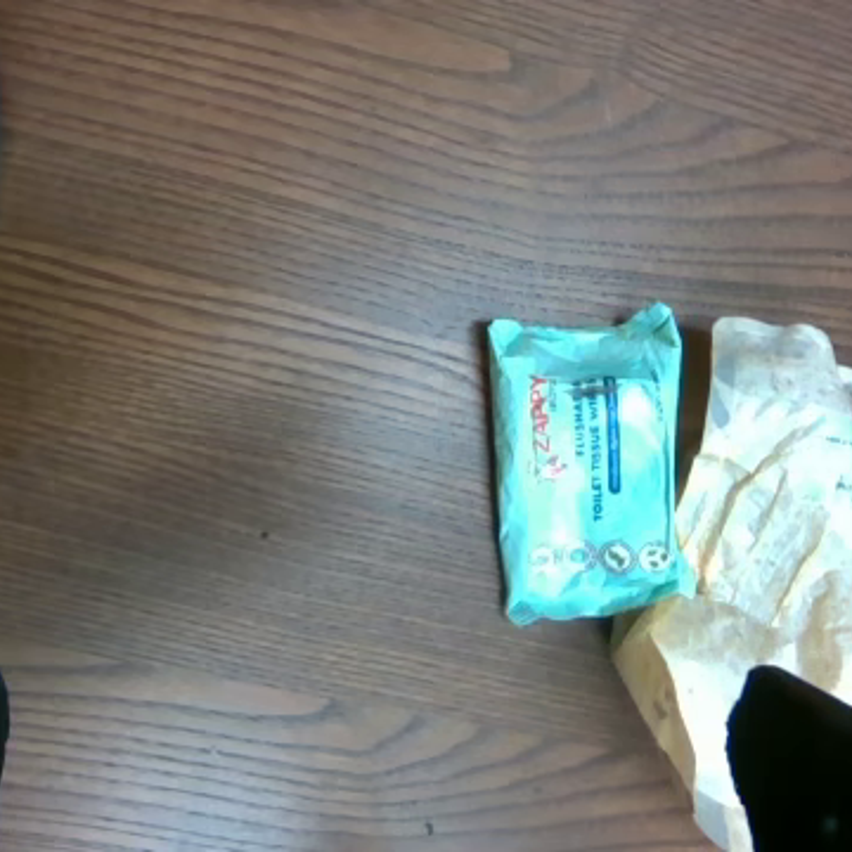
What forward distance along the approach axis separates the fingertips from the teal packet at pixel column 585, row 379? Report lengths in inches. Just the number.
8.4
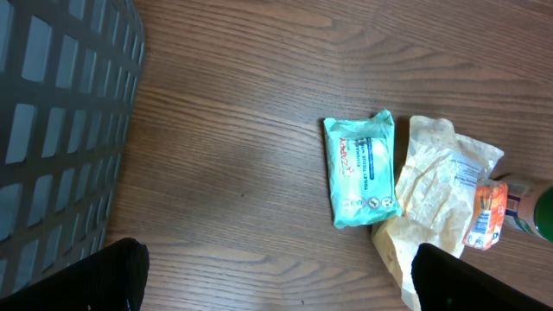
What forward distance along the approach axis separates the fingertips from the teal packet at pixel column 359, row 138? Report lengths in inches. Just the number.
8.4
